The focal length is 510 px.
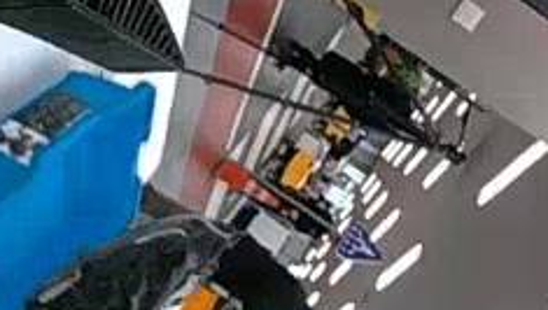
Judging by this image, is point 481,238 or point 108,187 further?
point 481,238

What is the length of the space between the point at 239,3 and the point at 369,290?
503.6cm

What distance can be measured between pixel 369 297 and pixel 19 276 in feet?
22.251

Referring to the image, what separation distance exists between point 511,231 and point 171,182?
2.949 metres

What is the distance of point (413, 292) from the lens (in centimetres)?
552.5

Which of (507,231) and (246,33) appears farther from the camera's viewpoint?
(507,231)

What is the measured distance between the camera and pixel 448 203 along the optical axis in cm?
643.7

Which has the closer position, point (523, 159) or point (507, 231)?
point (507, 231)

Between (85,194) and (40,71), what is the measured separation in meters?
0.280

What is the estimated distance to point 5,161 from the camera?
482 mm

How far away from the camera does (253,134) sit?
19.711 feet

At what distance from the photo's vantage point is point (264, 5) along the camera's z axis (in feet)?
12.161

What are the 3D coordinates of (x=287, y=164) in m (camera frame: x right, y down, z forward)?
(0.262, 0.167, 8.691)

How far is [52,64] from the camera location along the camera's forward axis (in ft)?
1.791

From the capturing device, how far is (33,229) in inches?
28.61

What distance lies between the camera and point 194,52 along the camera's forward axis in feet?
10.337

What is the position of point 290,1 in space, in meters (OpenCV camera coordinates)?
(0.142, -1.175, 4.009)
